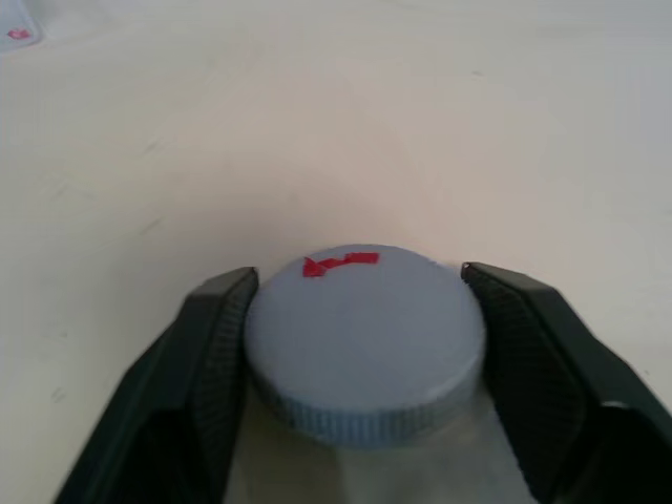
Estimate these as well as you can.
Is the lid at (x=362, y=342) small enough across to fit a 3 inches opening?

yes

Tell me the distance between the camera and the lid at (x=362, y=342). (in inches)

3.0 inches

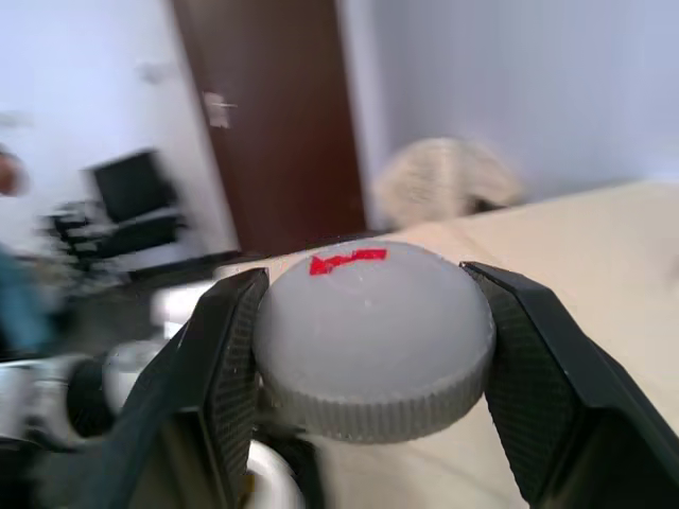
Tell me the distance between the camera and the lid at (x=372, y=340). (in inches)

2.9 inches

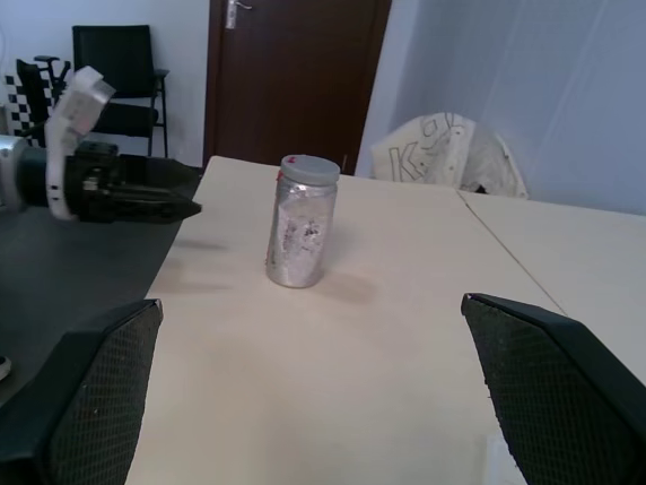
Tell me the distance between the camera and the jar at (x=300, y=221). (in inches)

15.0 inches

